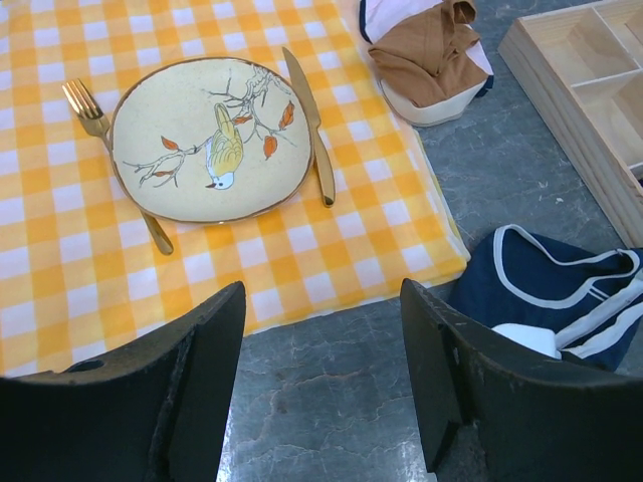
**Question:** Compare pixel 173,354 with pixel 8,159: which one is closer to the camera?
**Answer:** Pixel 173,354 sits closer.

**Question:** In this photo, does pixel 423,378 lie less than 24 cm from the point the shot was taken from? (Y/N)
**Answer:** Y

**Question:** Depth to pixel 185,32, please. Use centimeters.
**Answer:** Maybe 45.8 cm.

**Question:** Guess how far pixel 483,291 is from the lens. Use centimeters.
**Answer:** Estimated at 38.1 cm.

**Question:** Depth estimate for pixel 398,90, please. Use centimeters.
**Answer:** Roughly 42.6 cm from the viewpoint.

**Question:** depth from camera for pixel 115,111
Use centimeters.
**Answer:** Maybe 38.9 cm.

